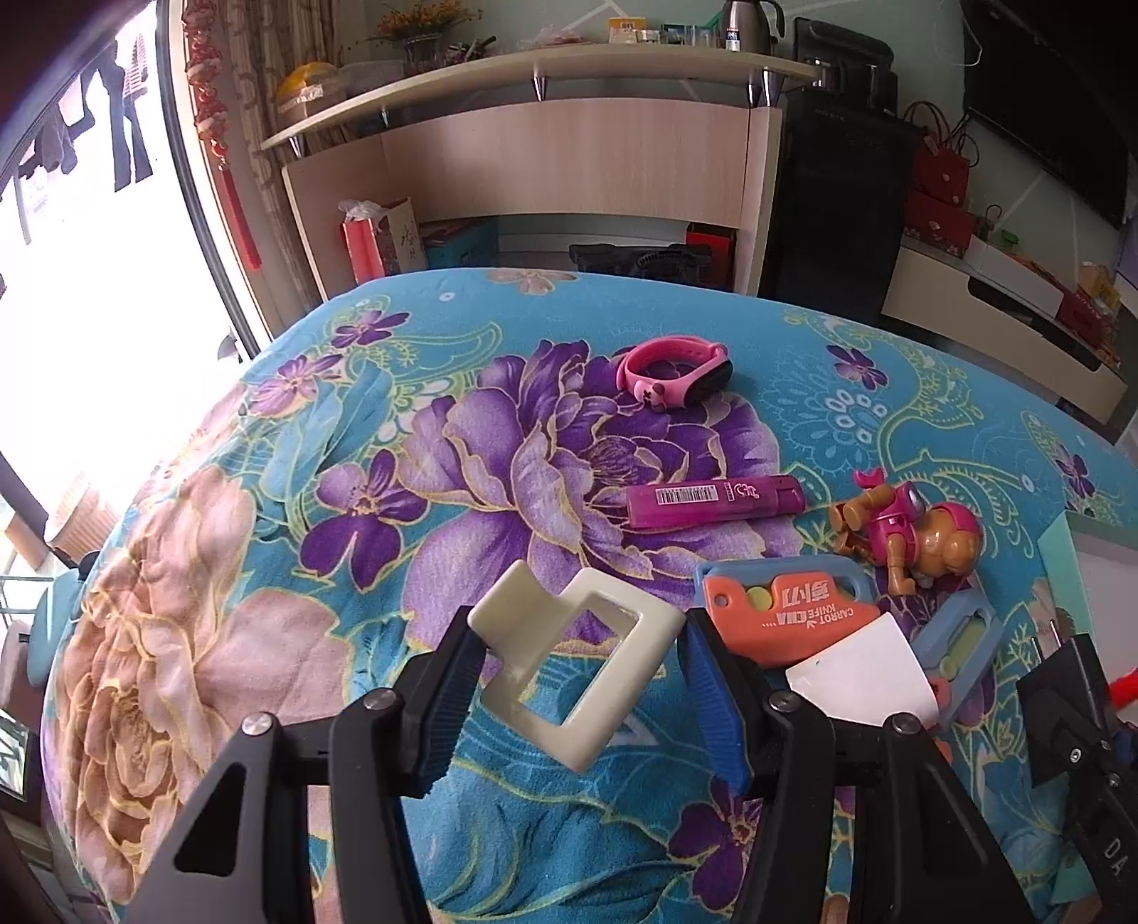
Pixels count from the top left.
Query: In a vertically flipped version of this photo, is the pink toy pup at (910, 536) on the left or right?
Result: Right
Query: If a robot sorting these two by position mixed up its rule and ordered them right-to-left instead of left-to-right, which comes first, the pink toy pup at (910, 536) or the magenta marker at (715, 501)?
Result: The pink toy pup
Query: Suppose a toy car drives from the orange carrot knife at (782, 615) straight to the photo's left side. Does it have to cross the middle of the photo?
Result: Yes
